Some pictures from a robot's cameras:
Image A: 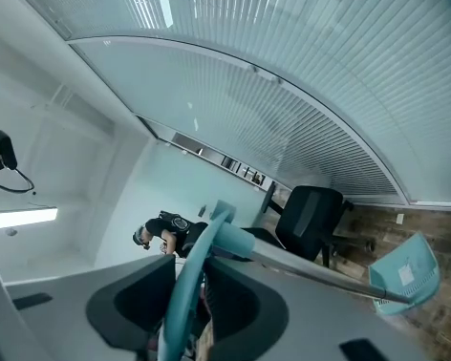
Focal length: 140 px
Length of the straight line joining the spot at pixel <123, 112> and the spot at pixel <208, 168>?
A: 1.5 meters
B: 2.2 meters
A
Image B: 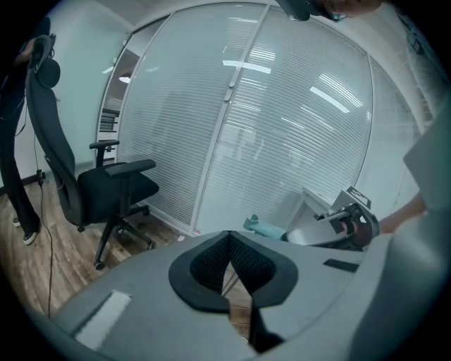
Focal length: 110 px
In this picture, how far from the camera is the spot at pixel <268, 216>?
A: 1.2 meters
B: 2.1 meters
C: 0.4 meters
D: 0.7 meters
D
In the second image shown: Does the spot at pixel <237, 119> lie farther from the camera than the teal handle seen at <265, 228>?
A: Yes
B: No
A
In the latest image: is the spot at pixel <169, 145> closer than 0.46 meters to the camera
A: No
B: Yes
A
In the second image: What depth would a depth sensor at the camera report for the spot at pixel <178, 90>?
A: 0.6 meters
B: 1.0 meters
A
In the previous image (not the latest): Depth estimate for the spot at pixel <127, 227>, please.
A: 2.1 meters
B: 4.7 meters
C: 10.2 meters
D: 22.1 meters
A
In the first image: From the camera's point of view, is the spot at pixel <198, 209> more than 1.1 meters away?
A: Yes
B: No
A
